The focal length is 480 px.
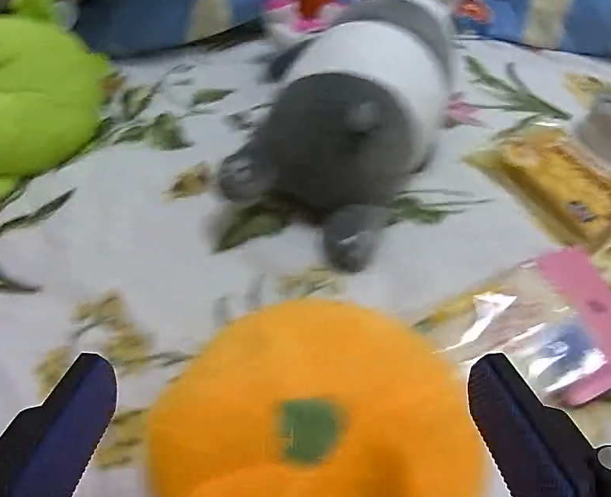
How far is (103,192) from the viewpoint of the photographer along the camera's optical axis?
1.267 feet

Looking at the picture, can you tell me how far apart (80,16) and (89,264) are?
0.409 metres

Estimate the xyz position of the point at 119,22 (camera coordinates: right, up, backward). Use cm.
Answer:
(-23.3, 28.2, -52.6)

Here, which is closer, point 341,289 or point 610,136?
point 341,289

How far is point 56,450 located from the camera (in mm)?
79

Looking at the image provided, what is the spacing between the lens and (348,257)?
30.6 cm

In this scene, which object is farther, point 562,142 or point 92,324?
point 562,142

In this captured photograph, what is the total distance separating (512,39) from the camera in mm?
542

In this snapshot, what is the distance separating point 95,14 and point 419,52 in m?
0.440

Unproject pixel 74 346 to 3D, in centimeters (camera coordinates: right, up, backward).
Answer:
(-14.5, -6.3, -27.5)

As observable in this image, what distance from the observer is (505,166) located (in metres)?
0.362

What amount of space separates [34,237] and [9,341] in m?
0.104

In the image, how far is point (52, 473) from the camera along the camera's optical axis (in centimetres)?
7.6

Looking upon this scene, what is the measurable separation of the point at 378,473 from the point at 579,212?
26.1 cm

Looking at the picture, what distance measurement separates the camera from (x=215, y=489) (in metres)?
0.154

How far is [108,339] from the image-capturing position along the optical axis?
279 mm

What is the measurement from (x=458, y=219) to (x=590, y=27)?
39.1 centimetres

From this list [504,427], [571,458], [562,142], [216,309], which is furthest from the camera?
[562,142]

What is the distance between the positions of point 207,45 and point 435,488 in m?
0.581

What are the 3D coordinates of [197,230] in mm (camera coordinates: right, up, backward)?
(-80, 13, -350)

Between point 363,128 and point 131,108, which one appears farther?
point 131,108

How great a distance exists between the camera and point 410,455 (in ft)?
0.533

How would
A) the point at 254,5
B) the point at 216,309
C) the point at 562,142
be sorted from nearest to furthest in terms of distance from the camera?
the point at 216,309 → the point at 562,142 → the point at 254,5
